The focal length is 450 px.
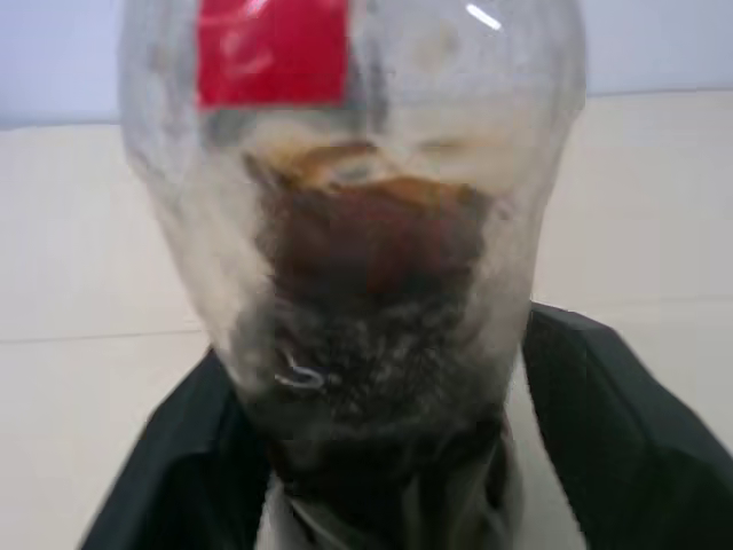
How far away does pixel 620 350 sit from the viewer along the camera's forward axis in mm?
74

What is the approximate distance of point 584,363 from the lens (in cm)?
6.9

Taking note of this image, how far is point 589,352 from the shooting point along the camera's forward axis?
73mm
